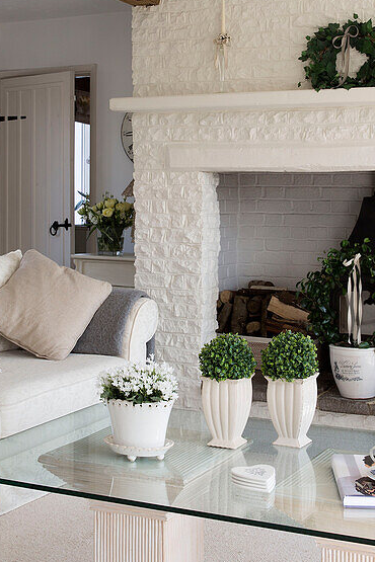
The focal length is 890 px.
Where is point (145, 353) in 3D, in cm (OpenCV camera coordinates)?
(-20, 35, 436)

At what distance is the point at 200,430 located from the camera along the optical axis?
2.88 meters

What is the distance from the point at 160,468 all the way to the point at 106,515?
0.19 metres

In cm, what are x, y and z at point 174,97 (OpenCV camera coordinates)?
(-7, -105, 499)

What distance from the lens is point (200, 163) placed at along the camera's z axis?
5092 millimetres

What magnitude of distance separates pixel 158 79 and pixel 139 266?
1.14m

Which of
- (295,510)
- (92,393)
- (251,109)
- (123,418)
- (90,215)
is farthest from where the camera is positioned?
(90,215)

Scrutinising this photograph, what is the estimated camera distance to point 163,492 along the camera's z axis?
7.55ft

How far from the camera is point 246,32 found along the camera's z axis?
16.2 feet

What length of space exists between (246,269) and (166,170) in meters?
0.92

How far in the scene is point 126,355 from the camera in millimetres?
4186

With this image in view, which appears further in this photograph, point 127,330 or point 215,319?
point 215,319

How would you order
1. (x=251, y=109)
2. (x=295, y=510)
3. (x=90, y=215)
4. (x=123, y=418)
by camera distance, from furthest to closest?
(x=90, y=215), (x=251, y=109), (x=123, y=418), (x=295, y=510)

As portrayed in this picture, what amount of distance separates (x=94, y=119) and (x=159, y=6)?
5.90 ft

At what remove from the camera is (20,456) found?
2629 millimetres

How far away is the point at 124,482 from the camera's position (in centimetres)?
238

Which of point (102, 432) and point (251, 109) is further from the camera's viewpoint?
point (251, 109)

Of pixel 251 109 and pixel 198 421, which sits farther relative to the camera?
pixel 251 109

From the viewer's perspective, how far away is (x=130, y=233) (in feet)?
21.7

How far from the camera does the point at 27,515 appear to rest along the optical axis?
11.4ft

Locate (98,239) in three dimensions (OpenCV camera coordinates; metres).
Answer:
(-0.62, -0.29, 6.24)

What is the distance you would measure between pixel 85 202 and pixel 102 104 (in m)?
0.77

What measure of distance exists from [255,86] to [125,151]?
76.4 inches
